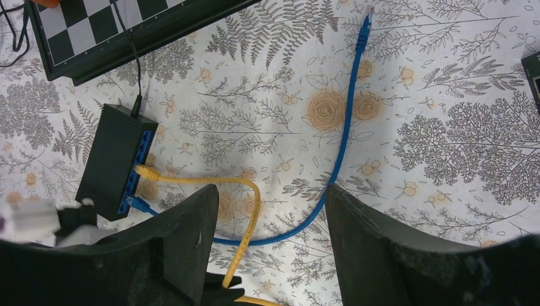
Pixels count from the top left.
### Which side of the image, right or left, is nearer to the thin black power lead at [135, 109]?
left

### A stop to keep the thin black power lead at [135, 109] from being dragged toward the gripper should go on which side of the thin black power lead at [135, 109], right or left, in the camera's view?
right

